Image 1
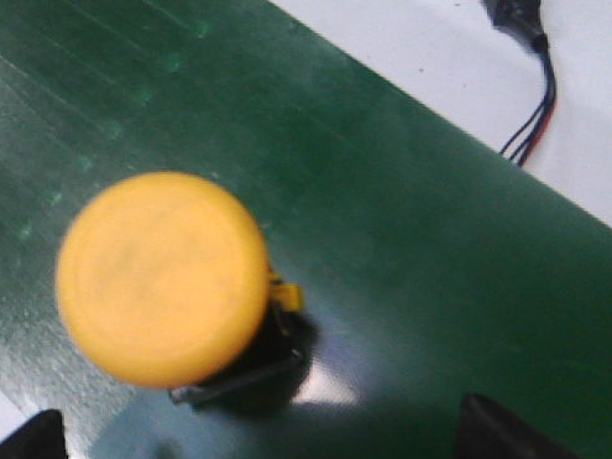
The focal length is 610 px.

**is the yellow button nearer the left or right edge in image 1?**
Left.

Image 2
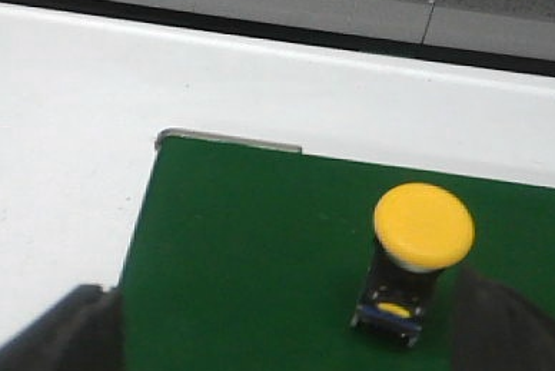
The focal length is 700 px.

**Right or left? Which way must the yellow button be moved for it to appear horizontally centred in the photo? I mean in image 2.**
Left.

